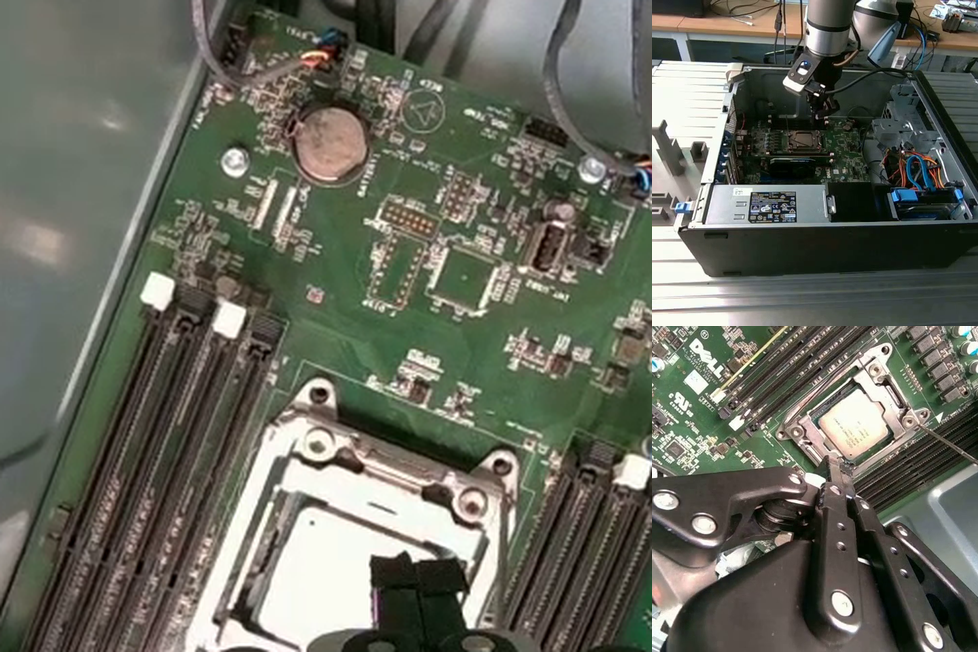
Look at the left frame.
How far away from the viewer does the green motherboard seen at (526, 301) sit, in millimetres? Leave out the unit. 216
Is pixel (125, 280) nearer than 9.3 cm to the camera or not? nope
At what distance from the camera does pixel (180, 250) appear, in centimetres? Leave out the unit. 22.2
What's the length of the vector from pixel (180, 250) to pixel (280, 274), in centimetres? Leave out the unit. 2.9
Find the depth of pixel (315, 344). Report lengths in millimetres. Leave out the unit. 221
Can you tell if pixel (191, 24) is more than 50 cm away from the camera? nope
